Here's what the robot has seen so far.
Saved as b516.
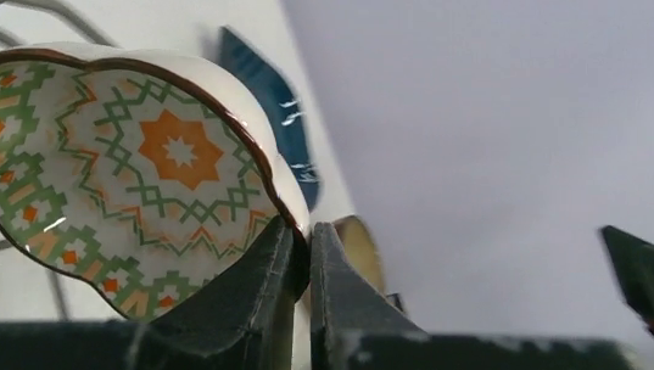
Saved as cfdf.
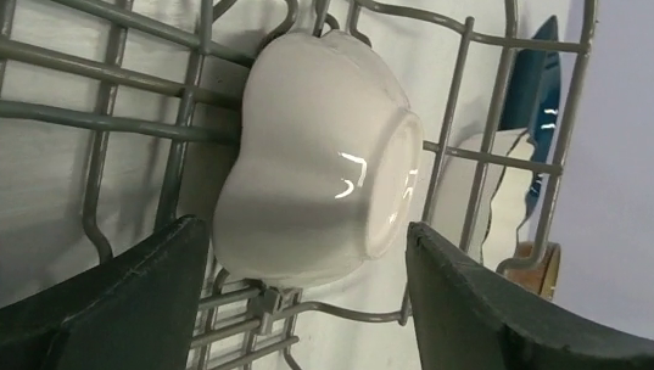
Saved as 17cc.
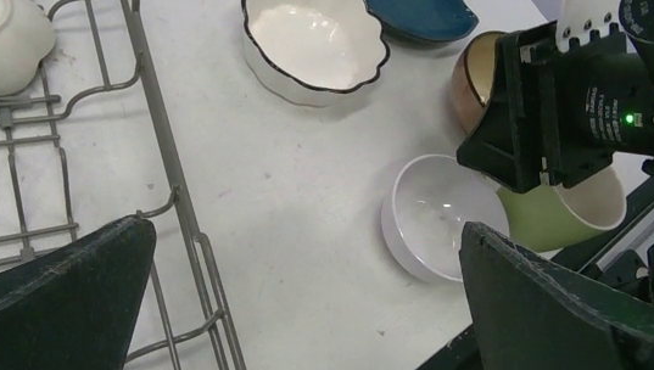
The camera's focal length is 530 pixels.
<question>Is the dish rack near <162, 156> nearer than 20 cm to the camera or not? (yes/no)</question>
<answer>No.</answer>
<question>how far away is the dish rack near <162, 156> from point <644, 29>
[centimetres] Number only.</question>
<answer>32.5</answer>
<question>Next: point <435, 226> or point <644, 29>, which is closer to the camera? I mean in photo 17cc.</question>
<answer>point <644, 29></answer>
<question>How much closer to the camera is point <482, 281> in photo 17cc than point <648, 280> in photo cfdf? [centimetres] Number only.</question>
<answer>63.8</answer>
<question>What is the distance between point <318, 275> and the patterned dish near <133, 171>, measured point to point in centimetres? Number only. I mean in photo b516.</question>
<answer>9.3</answer>
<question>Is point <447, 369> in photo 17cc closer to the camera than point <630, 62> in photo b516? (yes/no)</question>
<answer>Yes.</answer>
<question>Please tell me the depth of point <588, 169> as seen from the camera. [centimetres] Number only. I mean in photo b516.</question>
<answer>76.5</answer>
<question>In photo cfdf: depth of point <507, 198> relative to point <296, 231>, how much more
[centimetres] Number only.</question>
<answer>30.6</answer>
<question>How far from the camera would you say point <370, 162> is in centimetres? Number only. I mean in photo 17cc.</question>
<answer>48.4</answer>
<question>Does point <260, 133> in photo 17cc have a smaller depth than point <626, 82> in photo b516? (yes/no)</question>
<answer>Yes.</answer>
